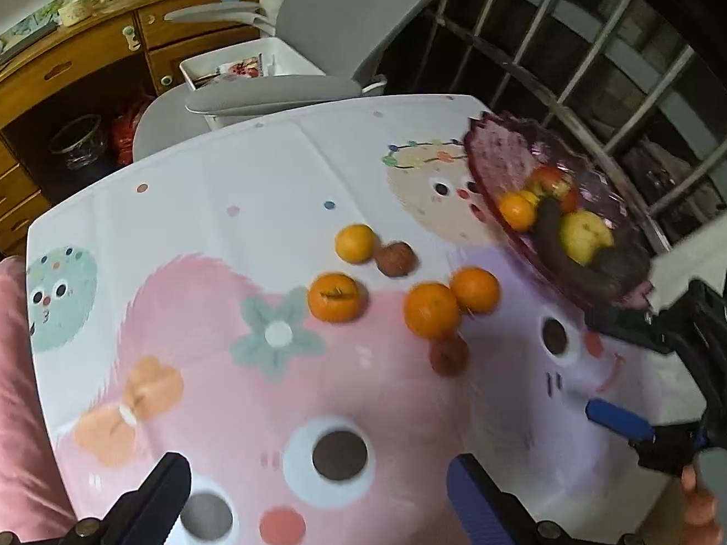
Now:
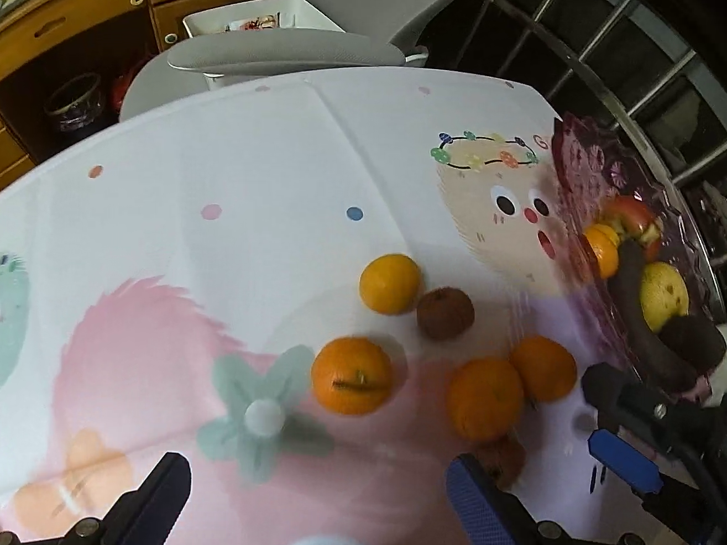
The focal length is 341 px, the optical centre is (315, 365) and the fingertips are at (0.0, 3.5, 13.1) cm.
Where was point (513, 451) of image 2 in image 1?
[459, 346]
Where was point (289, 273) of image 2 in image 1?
[289, 244]
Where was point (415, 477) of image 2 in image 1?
[388, 368]
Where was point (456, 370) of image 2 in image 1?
[409, 294]
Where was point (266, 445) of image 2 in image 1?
[280, 351]
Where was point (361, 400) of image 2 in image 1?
[340, 310]
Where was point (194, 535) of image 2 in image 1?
[227, 428]
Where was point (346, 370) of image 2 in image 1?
[328, 287]
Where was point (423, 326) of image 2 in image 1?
[381, 268]
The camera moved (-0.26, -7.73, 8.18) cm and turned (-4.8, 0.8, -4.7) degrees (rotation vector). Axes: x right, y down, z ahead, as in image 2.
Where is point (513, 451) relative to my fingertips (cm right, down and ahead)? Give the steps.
Same point in image 1: (459, 346)
Lens distortion: too large to triangulate
Estimated depth: about 16.3 cm
Right of the camera: about 11.1 cm
Down from the camera: about 4.8 cm
From the fingertips = (right, down, depth) - fingertips = (11.1, 4.8, 16.3) - (0.0, 3.5, 13.1) = (11.1, 1.3, 3.2) cm
Would the fingertips close on that exact spot? no
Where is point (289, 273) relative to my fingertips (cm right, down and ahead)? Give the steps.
Same point in image 1: (289, 244)
Lens distortion: too large to triangulate
Estimated depth: about 19.0 cm
Right of the camera: about -1.4 cm
Down from the camera: about -5.3 cm
From the fingertips = (right, down, depth) - fingertips = (-1.4, -5.3, 19.0) - (0.0, 3.5, 13.1) = (-1.4, -8.8, 5.9) cm
Would the fingertips close on that exact spot? no
